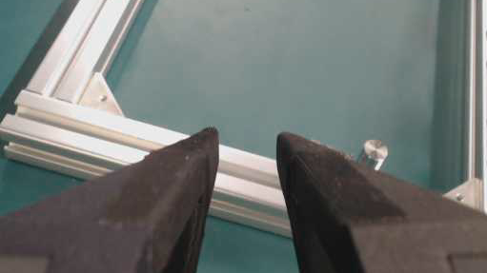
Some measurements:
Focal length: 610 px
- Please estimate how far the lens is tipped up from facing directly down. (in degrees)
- 36°.
